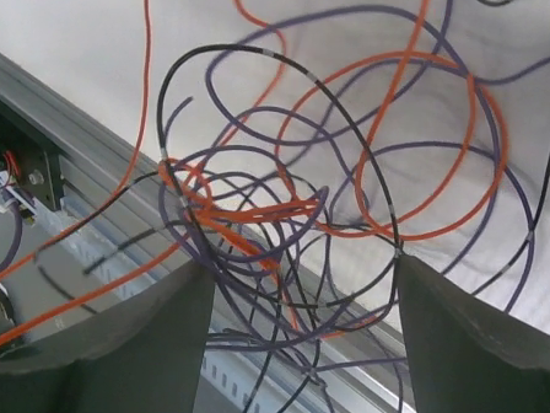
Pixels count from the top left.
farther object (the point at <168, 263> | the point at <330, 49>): The point at <168, 263>.
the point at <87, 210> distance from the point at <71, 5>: 16.6 centimeters.
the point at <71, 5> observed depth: 30.3 centimeters.
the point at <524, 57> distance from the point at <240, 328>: 23.5 centimeters.
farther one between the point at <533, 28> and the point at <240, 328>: The point at <240, 328>.
